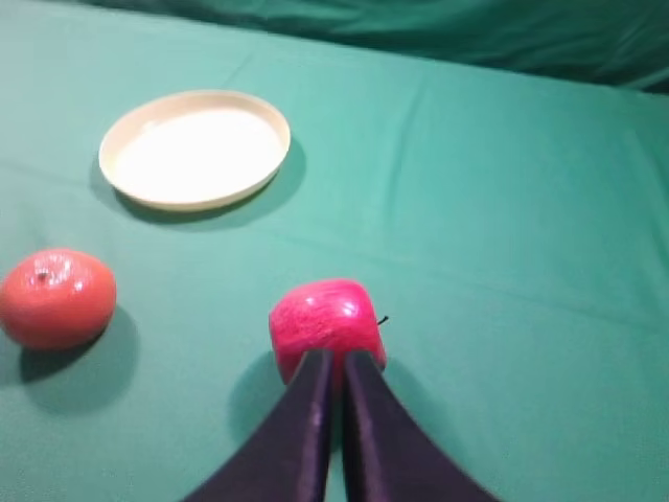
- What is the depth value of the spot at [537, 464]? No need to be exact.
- 0.28 m.
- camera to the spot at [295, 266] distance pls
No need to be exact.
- 0.38 m.
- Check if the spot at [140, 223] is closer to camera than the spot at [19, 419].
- No.
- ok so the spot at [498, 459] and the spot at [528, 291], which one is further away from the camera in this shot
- The spot at [528, 291].
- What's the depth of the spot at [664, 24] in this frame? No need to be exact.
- 0.52 m.
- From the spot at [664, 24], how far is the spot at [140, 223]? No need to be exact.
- 0.54 m.
